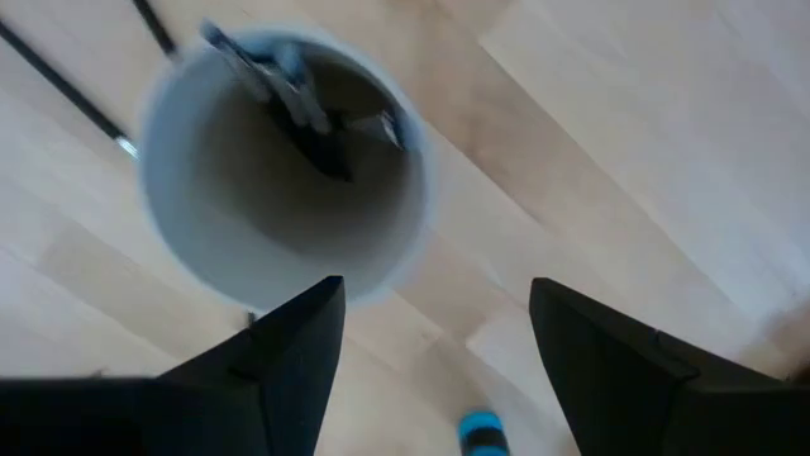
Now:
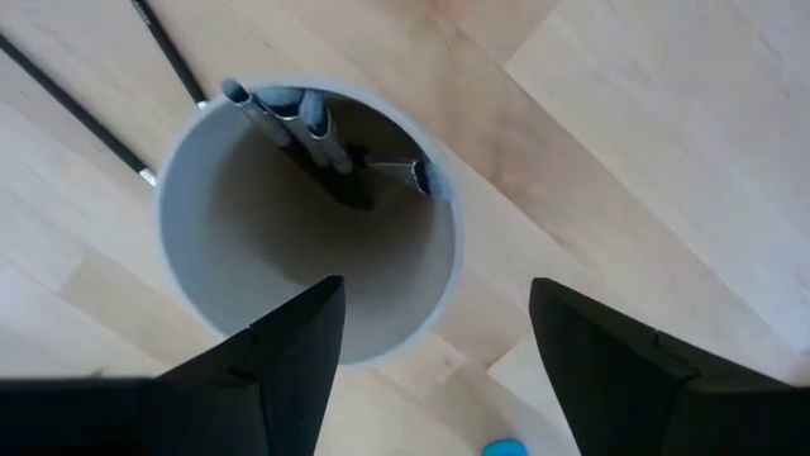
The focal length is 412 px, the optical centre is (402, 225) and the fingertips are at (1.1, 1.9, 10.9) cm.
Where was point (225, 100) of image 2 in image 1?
[204, 44]
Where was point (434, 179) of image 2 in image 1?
[408, 131]
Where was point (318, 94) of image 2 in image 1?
[296, 45]
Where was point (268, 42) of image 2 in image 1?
[245, 10]
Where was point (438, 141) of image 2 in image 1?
[416, 114]
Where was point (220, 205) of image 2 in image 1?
[204, 166]
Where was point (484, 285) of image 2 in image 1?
[458, 258]
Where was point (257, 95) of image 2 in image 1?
[235, 41]
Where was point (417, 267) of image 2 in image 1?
[388, 233]
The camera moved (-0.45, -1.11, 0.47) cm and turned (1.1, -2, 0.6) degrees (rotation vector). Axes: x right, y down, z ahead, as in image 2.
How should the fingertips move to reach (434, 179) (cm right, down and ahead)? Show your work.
In image 1: (408, 131)
Lens distortion: small
Without the rotation = (408, 131) rotated by (-1.1, 2, -0.6) degrees = (421, 139)
Parallax in y = 139 − 179 = -40 px
Pixels from centre = 139 − 225 = -86 px
Depth = (focal length × move down − pixels from centre × move ahead) / parallax = (412 × (-1.11) − (-86) × 0.47) / (-40) = (-457.32 − (-40.42)) / (-40) = -416.9 / (-40) = 10.4 cm
Right of the camera = (x − centre x) × depth / focal length = (434 − 402) × 10.4 / 412 = 0.8 cm
Down from the camera = (y − centre y) × depth / focal length = (179 − 225) × 10.4 / 412 = -1.2 cm
Offset = (right, down, depth) − fingertips = (0.8, -1.2, 10.4) − (1.1, 1.9, 10.9) = (-0.3, -3.1, -0.5) cm
Would closing now pinch that exact spot? no
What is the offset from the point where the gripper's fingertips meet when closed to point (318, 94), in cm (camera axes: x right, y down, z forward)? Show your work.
In image 1: (296, 45)
Lens distortion: small
Without the rotation = (296, 45) rotated by (-1.1, 2, -0.6) degrees = (310, 57)
Parallax in y = 57 − 94 = -37 px
Pixels from centre = 57 − 225 = -168 px
Depth = (focal length × move down − pixels from centre × move ahead) / parallax = (412 × (-1.11) − (-168) × 0.47) / (-37) = (-457.32 − (-78.96)) / (-37) = -378.36 / (-37) = 10.2 cm
Right of the camera = (x − centre x) × depth / focal length = (318 − 402) × 10.2 / 412 = -2.1 cm
Down from the camera = (y − centre y) × depth / focal length = (94 − 225) × 10.2 / 412 = -3.2 cm
Offset = (right, down, depth) − fingertips = (-2.1, -3.2, 10.2) − (1.1, 1.9, 10.9) = (-3.2, -5.1, -0.7) cm
Would closing now pinch that exact spot? no
